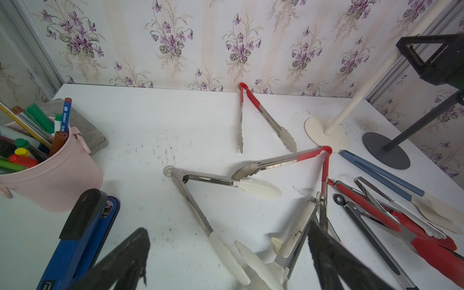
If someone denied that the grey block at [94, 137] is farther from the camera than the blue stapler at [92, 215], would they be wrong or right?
wrong
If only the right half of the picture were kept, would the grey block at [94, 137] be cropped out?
yes
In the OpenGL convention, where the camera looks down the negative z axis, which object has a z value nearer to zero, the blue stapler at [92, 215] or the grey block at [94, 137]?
the blue stapler
